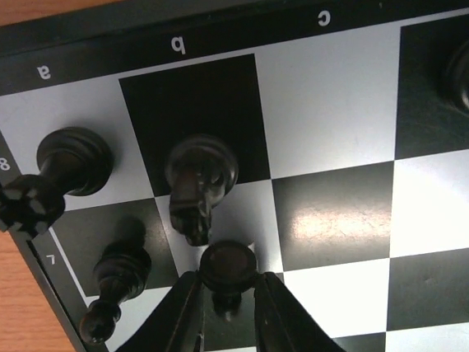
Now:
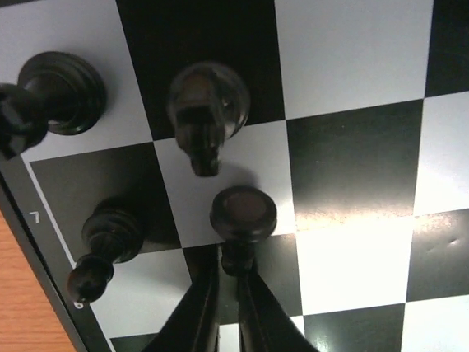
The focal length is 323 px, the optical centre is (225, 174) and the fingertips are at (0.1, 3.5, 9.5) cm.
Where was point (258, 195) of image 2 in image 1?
[242, 249]
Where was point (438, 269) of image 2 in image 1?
[416, 302]
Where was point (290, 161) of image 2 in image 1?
[276, 213]
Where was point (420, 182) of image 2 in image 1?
[394, 229]
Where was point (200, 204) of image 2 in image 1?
[196, 248]
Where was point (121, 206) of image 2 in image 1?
[126, 251]
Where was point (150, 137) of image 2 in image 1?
[151, 193]
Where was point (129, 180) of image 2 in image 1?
[134, 228]
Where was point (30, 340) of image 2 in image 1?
out of view
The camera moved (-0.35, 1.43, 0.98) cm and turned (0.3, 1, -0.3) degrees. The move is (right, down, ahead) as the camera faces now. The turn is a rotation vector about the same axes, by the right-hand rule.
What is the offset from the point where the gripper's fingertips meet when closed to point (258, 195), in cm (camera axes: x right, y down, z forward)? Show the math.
Match in image 1: (242, 249)
Lens distortion: small
Corrected for the turn = (242, 249) rotated by (-0.3, -1, 0.3) degrees = (236, 251)
Parallax in y = 251 − 195 = 56 px
Pixels from centre = 251 − 174 = 77 px
Depth = (focal length × move down − pixels from centre × move ahead) / parallax = (323 × 1.43 − 77 × 0.98) / 56 = (461.89 − 75.46) / 56 = 386.43 / 56 = 6.9 cm
Right of the camera = (x − centre x) × depth / focal length = (258 − 225) × 6.9 / 323 = 0.7 cm
Down from the camera = (y − centre y) × depth / focal length = (195 − 174) × 6.9 / 323 = 0.4 cm
Offset = (right, down, depth) − fingertips = (0.7, 0.4, 6.9) − (0.1, 3.5, 9.5) = (0.6, -3.1, -2.6) cm
Is that point where the fingertips would close? no
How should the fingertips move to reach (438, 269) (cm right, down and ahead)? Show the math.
Match in image 1: (416, 302)
Lens distortion: small
Corrected for the turn = (416, 302) rotated by (-0.3, -1, 0.3) degrees = (408, 304)
Parallax in y = 304 − 269 = 35 px
Pixels from centre = 304 − 174 = 130 px
Depth = (focal length × move down − pixels from centre × move ahead) / parallax = (323 × 1.43 − 130 × 0.98) / 35 = (461.89 − 127.4) / 35 = 334.49 / 35 = 9.6 cm
Right of the camera = (x − centre x) × depth / focal length = (438 − 225) × 9.6 / 323 = 6.3 cm
Down from the camera = (y − centre y) × depth / focal length = (269 − 174) × 9.6 / 323 = 2.8 cm
Offset = (right, down, depth) − fingertips = (6.3, 2.8, 9.6) − (0.1, 3.5, 9.5) = (6.2, -0.7, 0.1) cm
Is that point where the fingertips would close? no
